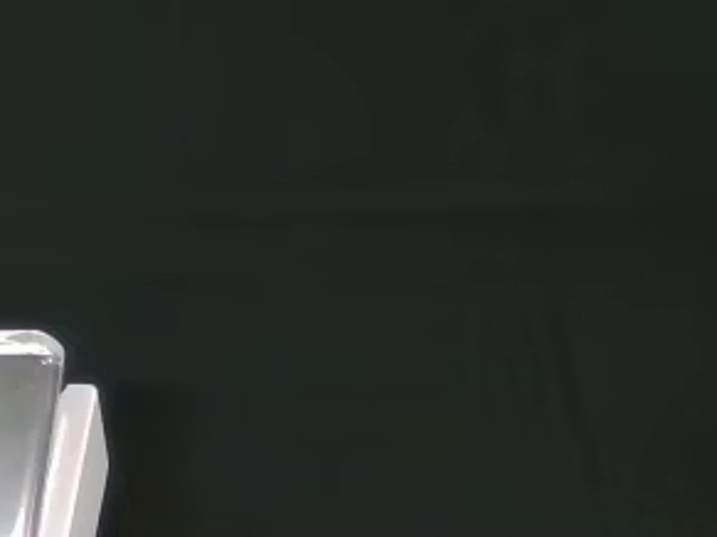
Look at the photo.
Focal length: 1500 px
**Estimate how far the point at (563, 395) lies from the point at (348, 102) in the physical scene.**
approximately 26.5 cm

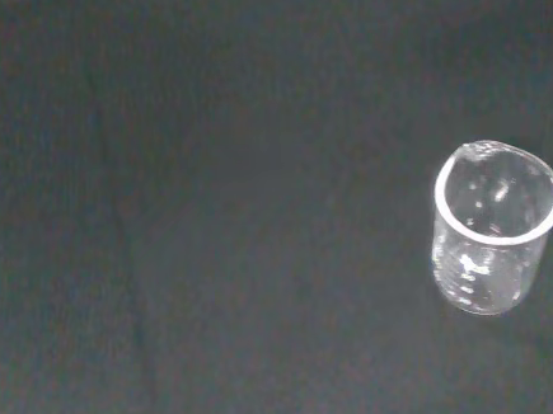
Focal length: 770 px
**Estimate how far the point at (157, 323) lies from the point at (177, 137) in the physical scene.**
approximately 12.7 cm

